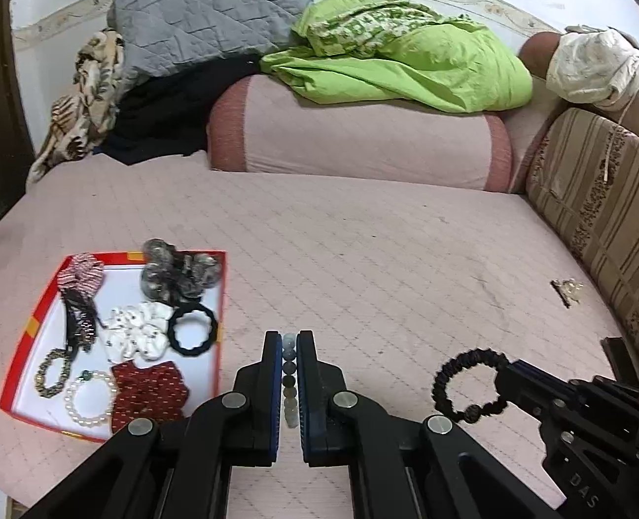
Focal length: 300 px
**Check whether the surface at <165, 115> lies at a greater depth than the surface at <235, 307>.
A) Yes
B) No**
A

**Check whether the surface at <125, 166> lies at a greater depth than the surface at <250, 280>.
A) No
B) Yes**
B

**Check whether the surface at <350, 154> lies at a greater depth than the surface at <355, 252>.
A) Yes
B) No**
A

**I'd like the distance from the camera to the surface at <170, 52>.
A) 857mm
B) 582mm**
B

